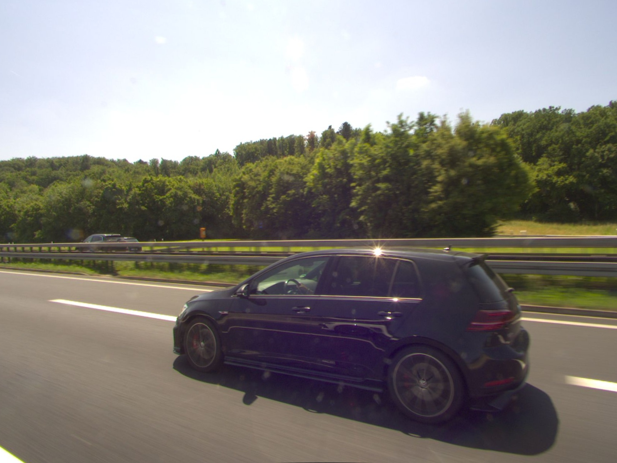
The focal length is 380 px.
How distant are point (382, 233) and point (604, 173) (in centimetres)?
6601

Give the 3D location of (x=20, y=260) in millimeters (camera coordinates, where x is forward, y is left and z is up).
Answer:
(26775, 19738, -1895)

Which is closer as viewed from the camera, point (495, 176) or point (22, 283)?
point (22, 283)

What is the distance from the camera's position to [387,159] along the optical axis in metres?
36.3

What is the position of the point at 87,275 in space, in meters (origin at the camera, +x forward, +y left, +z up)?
(18.40, 10.48, -2.02)

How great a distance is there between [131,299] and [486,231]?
2862 cm

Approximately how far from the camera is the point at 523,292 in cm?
283

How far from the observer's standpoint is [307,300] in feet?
12.2

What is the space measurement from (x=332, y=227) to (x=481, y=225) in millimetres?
18245

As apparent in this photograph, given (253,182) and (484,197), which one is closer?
(484,197)

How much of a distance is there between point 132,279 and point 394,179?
27638 mm

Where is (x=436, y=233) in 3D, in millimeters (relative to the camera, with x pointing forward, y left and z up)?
(32631, -11237, -134)

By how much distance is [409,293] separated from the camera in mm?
3232

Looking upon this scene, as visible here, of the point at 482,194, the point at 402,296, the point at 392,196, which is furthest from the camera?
the point at 392,196

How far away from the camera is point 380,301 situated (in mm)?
3962

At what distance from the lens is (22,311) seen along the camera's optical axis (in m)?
8.71

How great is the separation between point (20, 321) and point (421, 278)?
788 centimetres

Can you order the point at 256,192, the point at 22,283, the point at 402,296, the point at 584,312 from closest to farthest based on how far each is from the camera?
the point at 402,296 < the point at 584,312 < the point at 22,283 < the point at 256,192

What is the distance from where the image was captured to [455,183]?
99.3ft

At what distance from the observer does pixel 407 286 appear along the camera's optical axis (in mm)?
3228

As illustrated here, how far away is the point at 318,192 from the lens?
47.4 metres

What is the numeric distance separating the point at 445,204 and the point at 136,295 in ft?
82.5

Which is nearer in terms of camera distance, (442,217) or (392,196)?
(442,217)
